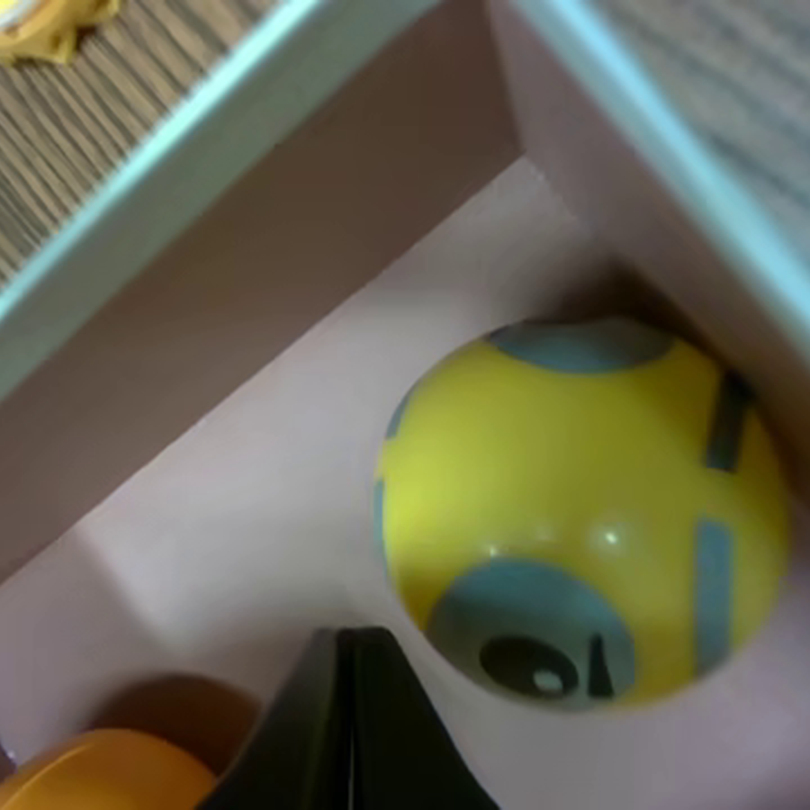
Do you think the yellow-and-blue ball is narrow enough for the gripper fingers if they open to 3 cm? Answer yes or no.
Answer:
no
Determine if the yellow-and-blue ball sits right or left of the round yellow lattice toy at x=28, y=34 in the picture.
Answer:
right
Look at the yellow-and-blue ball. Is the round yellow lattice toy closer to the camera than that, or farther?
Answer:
farther
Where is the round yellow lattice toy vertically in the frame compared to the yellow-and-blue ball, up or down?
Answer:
up
